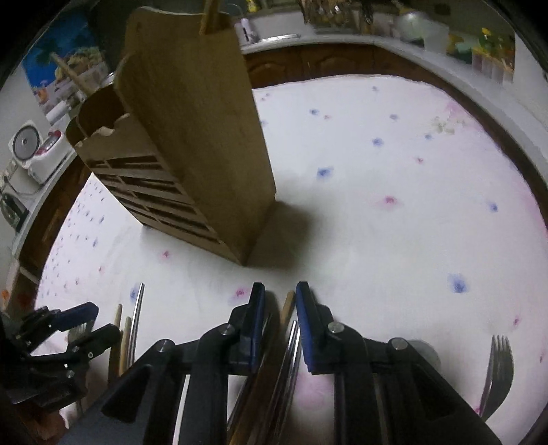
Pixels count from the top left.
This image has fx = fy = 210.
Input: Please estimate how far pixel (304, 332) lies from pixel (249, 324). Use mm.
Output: About 25 millimeters
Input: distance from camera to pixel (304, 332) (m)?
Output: About 0.087 meters
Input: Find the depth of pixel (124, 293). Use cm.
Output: About 14.9 centimeters
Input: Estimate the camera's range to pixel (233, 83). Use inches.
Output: About 3.2 inches
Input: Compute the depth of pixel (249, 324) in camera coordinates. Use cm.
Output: About 8.7 centimeters
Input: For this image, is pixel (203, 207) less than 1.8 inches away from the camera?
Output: No
